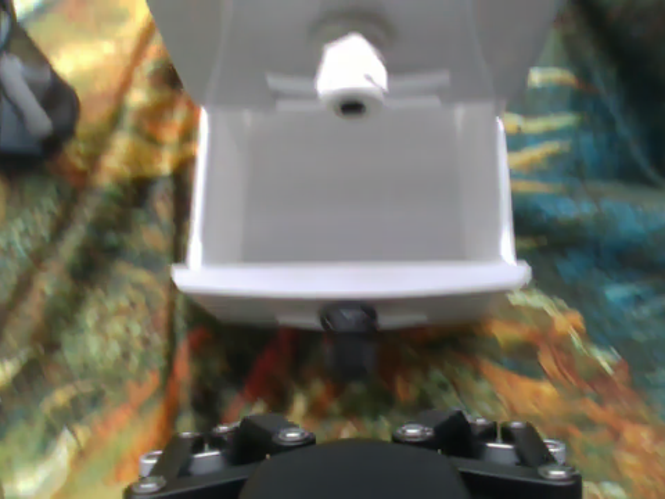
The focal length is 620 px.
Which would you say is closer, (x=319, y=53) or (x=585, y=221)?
(x=319, y=53)

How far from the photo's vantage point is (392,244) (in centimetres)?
38.8

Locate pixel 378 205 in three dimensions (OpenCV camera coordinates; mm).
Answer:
(30, -28, 397)

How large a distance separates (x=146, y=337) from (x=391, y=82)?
0.684ft

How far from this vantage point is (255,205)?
15.78 inches

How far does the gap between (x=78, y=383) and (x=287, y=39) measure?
0.767 feet

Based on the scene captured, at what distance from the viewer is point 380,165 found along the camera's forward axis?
404 millimetres

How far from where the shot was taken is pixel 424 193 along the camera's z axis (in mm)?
397

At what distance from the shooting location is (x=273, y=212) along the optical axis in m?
0.399

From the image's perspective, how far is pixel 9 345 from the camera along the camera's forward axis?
37.0 centimetres

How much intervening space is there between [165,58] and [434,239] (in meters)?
0.218

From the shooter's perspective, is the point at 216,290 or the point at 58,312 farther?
the point at 58,312

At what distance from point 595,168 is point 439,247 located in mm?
117

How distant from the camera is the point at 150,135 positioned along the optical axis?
413 millimetres

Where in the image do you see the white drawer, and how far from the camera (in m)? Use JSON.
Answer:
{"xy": [351, 207], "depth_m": 0.397}

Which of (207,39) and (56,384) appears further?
(56,384)

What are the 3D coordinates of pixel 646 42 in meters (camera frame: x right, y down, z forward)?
(0.189, -0.125, 0.370)

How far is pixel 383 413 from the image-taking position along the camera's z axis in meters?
0.352
